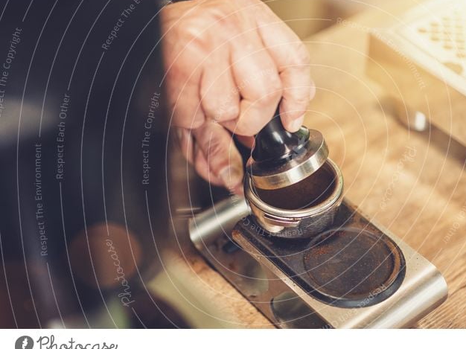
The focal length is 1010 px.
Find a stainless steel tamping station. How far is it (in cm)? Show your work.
Position in the image: (311, 245)
Endpoints: (228, 198), (418, 318)
Apparent size = sqrt((418 - 228)^2 + (318 - 198)^2) = 225 px
Real size: about 15.7 cm
Depth = focal length * real size / apparent size = 1010 * 15.7 / 225 = 70.5 cm
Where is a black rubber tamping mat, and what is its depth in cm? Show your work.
Position in the image: (336, 260)
Endpoints: (234, 231), (404, 274)
Apparent size = sqrt((404 - 234)^2 + (274 - 231)^2) = 175 px
Real size: about 12.3 cm
Depth = focal length * real size / apparent size = 1010 * 12.3 / 175 = 71.0 cm
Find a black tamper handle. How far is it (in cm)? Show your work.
Position in the image: (278, 143)
Endpoints: (251, 154), (309, 132)
Apparent size = sqrt((309 - 251)^2 + (154 - 132)^2) = 62 px
Real size: about 4.1 cm
Depth = focal length * real size / apparent size = 1010 * 4.1 / 62 = 66.8 cm
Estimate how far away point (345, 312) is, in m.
0.689
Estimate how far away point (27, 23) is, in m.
0.701
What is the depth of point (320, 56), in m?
0.937
